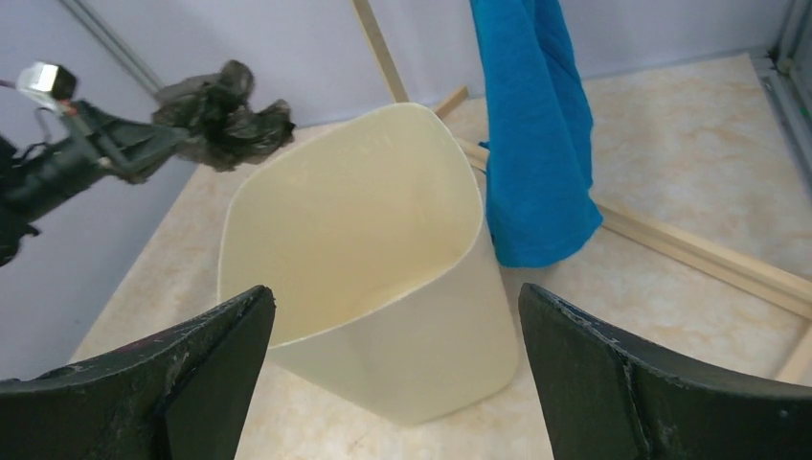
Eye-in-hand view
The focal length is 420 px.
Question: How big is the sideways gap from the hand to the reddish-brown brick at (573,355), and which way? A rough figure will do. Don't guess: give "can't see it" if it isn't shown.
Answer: can't see it

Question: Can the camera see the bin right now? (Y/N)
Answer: Y

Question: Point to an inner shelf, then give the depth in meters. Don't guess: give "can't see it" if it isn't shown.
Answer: can't see it

